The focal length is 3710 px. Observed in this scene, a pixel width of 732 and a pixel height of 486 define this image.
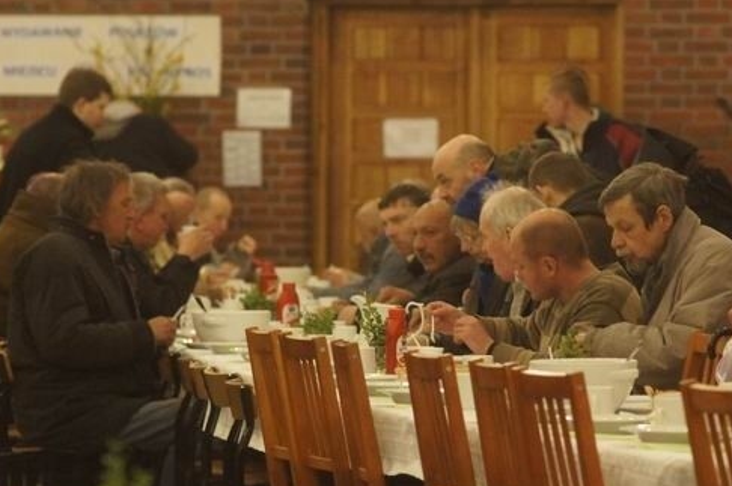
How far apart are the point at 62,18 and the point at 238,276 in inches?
90.3

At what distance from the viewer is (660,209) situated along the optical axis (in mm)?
10652

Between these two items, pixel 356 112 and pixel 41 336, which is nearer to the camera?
pixel 41 336

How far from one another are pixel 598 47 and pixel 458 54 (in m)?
0.79

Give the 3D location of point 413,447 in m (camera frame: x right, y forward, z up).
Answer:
(0.11, 8.74, -0.48)

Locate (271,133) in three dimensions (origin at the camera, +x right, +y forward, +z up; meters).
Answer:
(-0.53, 20.94, 0.62)

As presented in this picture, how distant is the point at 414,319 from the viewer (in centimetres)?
1132

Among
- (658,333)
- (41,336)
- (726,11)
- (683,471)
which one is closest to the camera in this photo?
(683,471)

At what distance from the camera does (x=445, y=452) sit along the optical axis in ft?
27.0

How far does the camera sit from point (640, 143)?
15.6m

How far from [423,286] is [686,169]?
3.65 feet

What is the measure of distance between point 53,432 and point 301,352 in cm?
338

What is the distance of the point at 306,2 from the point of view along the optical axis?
2085 cm

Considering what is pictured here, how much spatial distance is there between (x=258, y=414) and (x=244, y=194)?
10484 mm

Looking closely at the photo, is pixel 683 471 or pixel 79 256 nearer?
pixel 683 471

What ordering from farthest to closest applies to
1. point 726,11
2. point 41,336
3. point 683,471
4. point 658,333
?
1. point 726,11
2. point 41,336
3. point 658,333
4. point 683,471

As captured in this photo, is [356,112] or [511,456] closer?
[511,456]

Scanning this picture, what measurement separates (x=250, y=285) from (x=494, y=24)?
3.95m

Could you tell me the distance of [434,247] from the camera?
13.5 metres

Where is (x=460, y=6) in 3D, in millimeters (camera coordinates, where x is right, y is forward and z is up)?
(531, 20911, 1333)

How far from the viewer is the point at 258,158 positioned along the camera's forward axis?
20920 millimetres

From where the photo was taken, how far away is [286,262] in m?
21.2

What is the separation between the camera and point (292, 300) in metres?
13.6
